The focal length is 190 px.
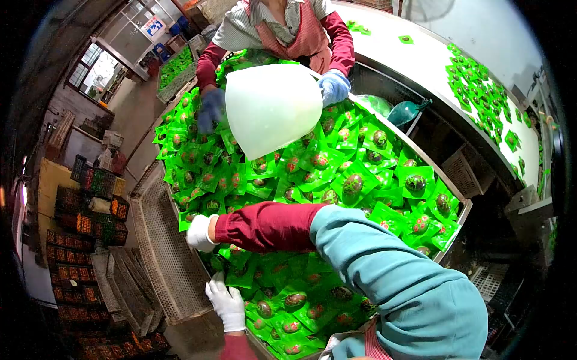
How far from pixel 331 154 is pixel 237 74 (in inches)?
11.09

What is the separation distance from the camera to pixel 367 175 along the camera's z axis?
37.5cm

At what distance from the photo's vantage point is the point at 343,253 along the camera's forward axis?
0.211m

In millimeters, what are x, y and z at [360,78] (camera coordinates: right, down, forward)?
(432, -538, 870)

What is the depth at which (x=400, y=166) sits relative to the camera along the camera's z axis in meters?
0.369

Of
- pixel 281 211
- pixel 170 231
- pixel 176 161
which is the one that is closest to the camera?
pixel 281 211

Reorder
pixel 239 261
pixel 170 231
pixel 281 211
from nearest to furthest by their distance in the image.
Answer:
pixel 281 211 → pixel 239 261 → pixel 170 231

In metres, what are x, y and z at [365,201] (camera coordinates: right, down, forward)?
(0.184, 0.061, 0.384)

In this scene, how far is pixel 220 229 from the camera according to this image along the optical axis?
0.319 metres

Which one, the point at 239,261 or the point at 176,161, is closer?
the point at 239,261

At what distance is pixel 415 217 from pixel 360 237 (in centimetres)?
22.8

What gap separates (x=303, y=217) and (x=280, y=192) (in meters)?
0.156

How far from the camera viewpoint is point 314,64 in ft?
2.295

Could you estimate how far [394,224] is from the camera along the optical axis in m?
0.333

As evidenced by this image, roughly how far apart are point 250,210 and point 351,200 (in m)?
0.232

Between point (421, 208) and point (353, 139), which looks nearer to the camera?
point (421, 208)

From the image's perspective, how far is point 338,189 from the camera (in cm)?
41.9

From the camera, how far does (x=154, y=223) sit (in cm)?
114.2

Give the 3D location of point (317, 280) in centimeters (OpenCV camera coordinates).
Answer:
(7.1, 22.7, 34.4)

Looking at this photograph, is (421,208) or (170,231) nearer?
(421,208)

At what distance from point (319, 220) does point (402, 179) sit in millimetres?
249

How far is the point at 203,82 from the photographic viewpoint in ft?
1.638

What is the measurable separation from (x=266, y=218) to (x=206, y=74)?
20.05 inches
